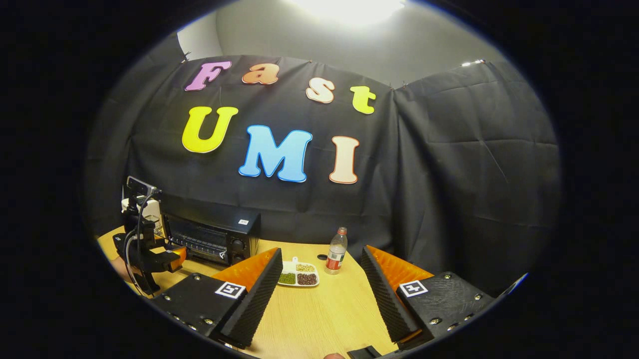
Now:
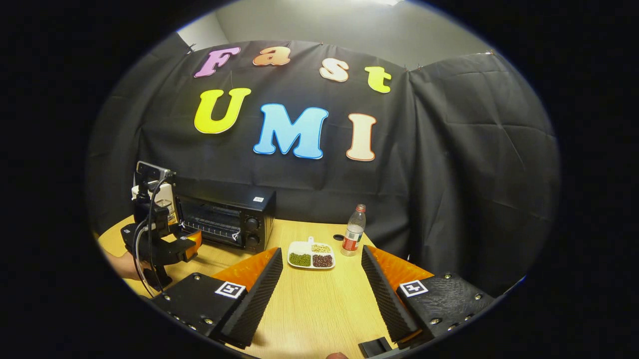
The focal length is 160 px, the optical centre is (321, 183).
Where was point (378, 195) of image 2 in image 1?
[361, 215]
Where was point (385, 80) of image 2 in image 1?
[370, 100]
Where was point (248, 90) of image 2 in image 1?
[236, 110]
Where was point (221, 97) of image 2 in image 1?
[209, 115]
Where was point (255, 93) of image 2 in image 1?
[242, 113]
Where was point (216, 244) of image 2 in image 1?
[202, 260]
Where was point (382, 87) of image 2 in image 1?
[366, 107]
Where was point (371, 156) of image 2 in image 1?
[354, 179]
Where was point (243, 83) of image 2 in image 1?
[231, 101]
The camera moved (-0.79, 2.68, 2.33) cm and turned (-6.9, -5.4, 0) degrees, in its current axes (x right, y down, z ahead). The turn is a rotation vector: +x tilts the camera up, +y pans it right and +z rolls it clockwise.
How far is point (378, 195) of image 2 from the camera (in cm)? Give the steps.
Same point in image 1: (361, 215)
Lens distortion: small
With the camera's turn undone = (361, 215) rotated by (6.9, 5.4, 0) degrees = (377, 196)
Shift in x = 377 - 378 = -1 px, too small to triangulate
Depth ≈ 80.7 cm
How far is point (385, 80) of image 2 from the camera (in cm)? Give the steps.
Same point in image 1: (370, 100)
Lens distortion: too large to triangulate
Depth ≈ 76.2 cm
